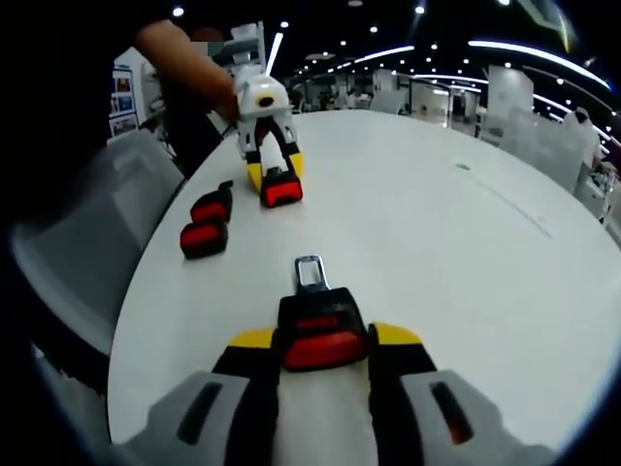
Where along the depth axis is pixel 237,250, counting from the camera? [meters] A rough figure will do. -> around 0.20 m
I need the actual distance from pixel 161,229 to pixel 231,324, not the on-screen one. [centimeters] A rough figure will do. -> around 23 cm
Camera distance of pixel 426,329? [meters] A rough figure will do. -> around 0.12 m
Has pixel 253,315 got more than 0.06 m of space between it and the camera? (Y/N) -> Y
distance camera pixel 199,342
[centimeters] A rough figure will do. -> around 12 cm
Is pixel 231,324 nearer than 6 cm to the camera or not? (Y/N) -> N
